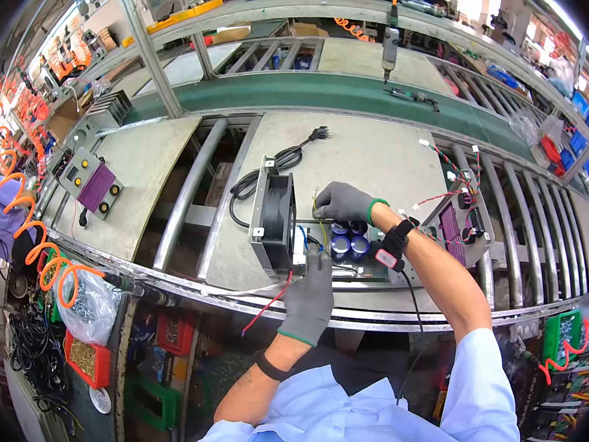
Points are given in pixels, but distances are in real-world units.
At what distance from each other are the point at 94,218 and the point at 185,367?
0.687 m

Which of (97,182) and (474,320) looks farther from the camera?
(97,182)

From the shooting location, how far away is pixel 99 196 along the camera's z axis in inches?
21.11

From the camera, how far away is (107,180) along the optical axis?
21.68 inches

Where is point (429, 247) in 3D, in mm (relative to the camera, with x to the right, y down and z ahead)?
(198, 38, 290)

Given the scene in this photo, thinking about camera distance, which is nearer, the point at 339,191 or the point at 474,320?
the point at 474,320

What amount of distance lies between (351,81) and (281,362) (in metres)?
1.024

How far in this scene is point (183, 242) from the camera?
1041 mm

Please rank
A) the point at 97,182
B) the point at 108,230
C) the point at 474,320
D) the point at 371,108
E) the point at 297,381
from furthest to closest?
the point at 371,108 → the point at 108,230 → the point at 97,182 → the point at 297,381 → the point at 474,320

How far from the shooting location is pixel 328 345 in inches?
23.43

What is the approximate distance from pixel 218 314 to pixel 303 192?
76.2 cm

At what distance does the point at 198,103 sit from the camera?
837 mm

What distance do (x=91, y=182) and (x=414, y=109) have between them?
1182mm

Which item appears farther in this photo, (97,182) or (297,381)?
(97,182)

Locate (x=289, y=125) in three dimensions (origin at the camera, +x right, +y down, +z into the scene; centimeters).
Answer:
(-1.8, -30.6, 68.1)

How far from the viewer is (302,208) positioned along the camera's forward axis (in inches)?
20.86

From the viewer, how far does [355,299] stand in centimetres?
43.7

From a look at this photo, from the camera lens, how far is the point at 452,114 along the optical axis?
0.714m

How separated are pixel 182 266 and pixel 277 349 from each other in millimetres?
839

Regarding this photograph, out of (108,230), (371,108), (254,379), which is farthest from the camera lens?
(371,108)

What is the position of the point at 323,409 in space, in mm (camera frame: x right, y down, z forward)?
(65, 422, 373)

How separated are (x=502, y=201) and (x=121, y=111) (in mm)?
1823

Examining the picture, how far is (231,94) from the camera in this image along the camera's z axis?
0.842 meters
